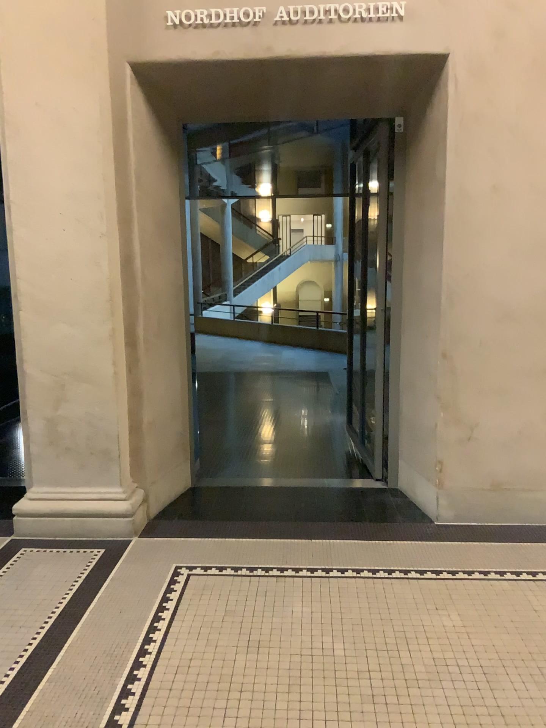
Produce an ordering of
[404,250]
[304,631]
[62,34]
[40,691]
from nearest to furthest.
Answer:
[40,691] < [304,631] < [62,34] < [404,250]

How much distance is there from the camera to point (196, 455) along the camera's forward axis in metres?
4.97

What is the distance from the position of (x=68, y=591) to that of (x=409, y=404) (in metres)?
2.38

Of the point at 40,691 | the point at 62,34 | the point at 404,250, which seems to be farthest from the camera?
the point at 404,250

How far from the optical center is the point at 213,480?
4531mm

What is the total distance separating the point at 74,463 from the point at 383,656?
2.10 m

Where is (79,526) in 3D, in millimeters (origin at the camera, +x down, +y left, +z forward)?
(1002, 1132, 3562)

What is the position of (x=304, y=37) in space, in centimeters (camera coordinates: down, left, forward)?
(-176, -18, 335)

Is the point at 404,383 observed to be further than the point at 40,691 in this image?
Yes

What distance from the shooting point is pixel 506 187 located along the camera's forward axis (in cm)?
339

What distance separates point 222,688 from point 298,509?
1763 millimetres

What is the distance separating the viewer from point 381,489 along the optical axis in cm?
432

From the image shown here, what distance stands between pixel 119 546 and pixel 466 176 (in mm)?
2854

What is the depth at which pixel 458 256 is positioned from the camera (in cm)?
346

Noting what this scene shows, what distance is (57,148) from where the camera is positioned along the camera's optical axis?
3350 mm

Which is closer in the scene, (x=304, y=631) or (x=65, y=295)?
(x=304, y=631)

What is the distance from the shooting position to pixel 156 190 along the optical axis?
12.4 ft

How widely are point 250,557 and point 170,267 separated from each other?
1849mm

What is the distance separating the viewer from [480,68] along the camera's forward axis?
3.32 metres

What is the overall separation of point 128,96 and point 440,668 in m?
3.30

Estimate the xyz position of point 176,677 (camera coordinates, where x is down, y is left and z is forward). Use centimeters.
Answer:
(122, 36, 230)

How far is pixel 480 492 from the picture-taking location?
3670mm

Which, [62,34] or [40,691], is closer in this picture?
[40,691]
